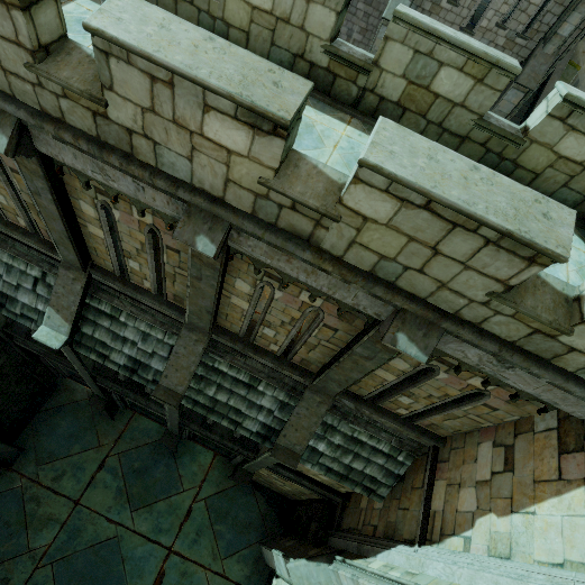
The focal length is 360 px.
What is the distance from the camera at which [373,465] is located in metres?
9.32

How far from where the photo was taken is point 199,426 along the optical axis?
37.4 ft

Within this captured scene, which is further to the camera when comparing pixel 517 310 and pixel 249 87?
pixel 517 310

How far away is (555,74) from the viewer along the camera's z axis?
20.6 metres

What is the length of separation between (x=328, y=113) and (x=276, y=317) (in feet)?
12.4

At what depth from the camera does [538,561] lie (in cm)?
535

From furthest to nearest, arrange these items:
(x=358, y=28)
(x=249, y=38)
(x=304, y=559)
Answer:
1. (x=358, y=28)
2. (x=304, y=559)
3. (x=249, y=38)

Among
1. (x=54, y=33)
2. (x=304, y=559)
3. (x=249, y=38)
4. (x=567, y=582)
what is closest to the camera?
(x=54, y=33)

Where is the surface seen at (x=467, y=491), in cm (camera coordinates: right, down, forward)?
(346, 395, 728)

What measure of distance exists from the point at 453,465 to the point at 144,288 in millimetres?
7998

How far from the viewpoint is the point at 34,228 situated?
316 inches

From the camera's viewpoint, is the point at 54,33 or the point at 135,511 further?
the point at 135,511

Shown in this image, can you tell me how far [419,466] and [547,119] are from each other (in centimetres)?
790

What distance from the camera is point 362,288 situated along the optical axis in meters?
4.87

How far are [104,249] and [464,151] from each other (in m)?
7.26

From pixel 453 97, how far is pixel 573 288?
351cm

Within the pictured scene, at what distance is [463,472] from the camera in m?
7.66

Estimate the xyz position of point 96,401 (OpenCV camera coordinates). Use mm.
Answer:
(-7736, 4272, 13705)

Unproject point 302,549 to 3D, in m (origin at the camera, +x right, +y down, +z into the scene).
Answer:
(0.30, 8.43, 11.74)

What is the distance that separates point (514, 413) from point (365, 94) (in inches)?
244

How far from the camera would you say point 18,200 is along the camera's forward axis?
7.26 meters

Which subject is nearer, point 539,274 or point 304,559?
point 539,274

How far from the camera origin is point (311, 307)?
20.5ft
